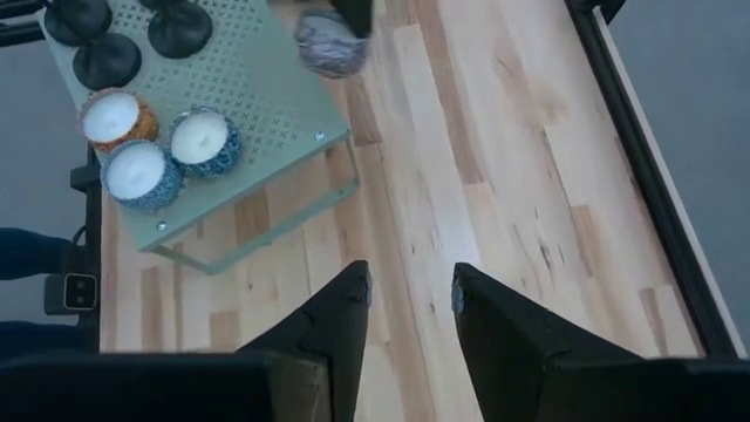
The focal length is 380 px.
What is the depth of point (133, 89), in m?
0.395
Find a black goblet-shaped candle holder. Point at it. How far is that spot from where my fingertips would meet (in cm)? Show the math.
Where the fingertips would meet: pixel (411, 276), depth ~ 10.9 cm
Black goblet-shaped candle holder: pixel (181, 25), depth ~ 39.4 cm
Ahead = object depth - fingertip depth = 39.4 - 10.9 = 28.5 cm
Right of the fingertips ~ -21.2 cm
Down from the fingertips ~ -21.3 cm
Total distance = sqrt(ahead**2 + right**2 + down**2) = sqrt(28.5**2 + (-21.2)**2 + (-21.3)**2) = 41.4 cm
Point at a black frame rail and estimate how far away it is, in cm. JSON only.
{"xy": [709, 324], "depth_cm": 43.7}
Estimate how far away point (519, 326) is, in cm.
6.8
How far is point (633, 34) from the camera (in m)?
1.557
